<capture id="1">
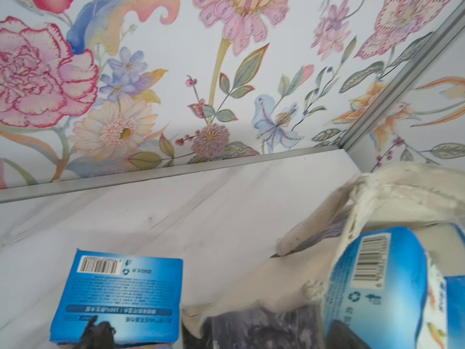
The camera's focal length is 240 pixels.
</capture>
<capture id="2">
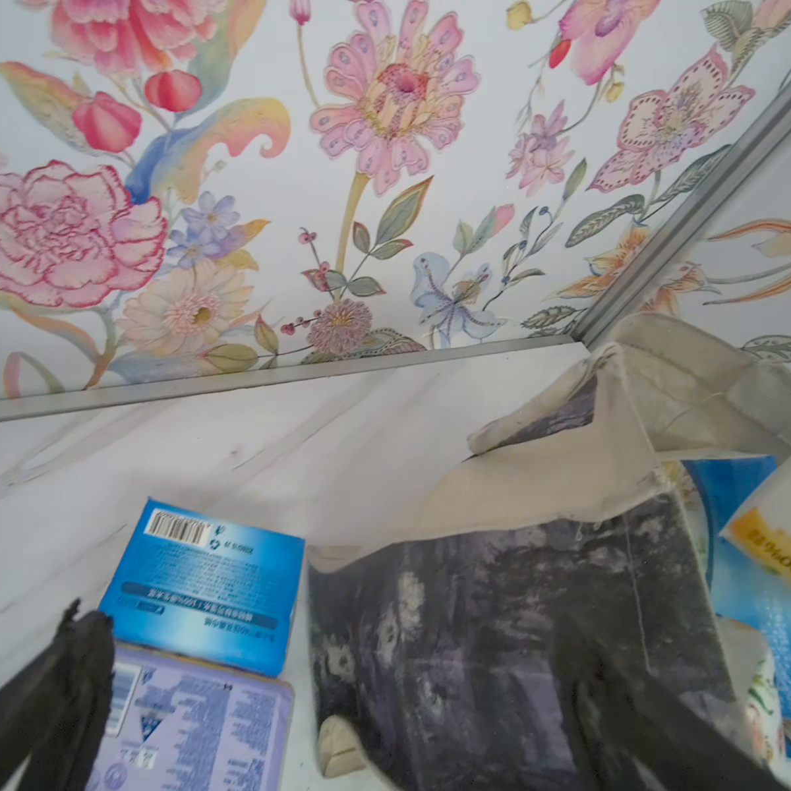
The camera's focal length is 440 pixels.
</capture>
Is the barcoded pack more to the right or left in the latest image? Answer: Left.
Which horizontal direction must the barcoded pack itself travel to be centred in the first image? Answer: Right.
